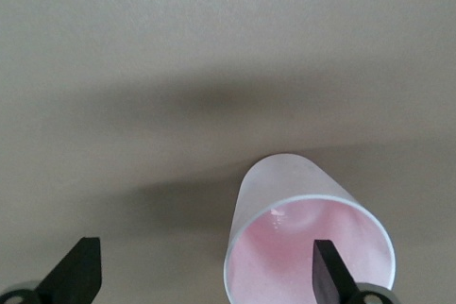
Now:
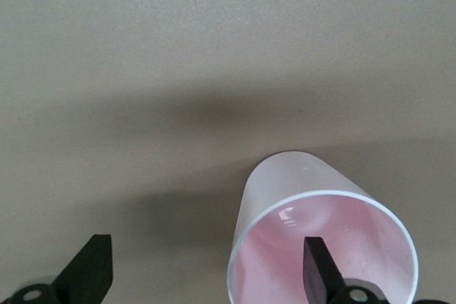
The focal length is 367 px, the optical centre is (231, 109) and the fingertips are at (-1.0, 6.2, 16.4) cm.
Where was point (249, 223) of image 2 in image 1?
[244, 223]
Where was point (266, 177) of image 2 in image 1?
[261, 178]
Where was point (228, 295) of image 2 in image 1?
[224, 288]
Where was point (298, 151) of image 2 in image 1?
[292, 153]
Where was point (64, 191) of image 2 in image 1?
[66, 183]
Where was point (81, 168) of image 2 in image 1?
[82, 161]
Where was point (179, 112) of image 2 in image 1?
[177, 105]
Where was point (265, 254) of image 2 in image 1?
[260, 248]
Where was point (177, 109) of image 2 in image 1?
[175, 100]
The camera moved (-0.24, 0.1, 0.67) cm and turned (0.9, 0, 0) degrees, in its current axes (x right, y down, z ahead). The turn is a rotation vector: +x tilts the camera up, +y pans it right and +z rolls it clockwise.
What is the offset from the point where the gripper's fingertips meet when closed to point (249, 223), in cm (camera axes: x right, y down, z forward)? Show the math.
In image 1: (244, 223)
Lens distortion: small
With the camera's turn undone = (244, 223) rotated by (-0.9, 0, 0) degrees = (244, 229)
Disparity in y = 229 − 223 = 6 px, too small to triangulate
Depth ≈ 14.3 cm
Right of the camera = (x − centre x) × depth ÷ focal length = (249 − 231) × 14.3 ÷ 367 = 0.7 cm
Down from the camera = (y − centre y) × depth ÷ focal length = (223 − 109) × 14.3 ÷ 367 = 4.4 cm
Offset = (right, down, depth) − fingertips = (0.7, 4.4, 14.3) − (-1.0, 6.2, 16.4) = (1.7, -1.8, -2.1) cm
Would the fingertips close on that exact spot? no
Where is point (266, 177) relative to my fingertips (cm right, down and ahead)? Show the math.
In image 1: (261, 178)
Lens distortion: small
With the camera's turn undone = (261, 178) rotated by (-0.9, 0, 0) degrees = (261, 184)
Disparity in y = 184 − 177 = 7 px, too small to triangulate
Depth ≈ 18.5 cm
Right of the camera = (x − centre x) × depth ÷ focal length = (266 − 231) × 18.5 ÷ 367 = 1.8 cm
Down from the camera = (y − centre y) × depth ÷ focal length = (177 − 109) × 18.5 ÷ 367 = 3.4 cm
Offset = (right, down, depth) − fingertips = (1.8, 3.4, 18.5) − (-1.0, 6.2, 16.4) = (2.8, -2.8, 2.1) cm
Would the fingertips close on that exact spot? no
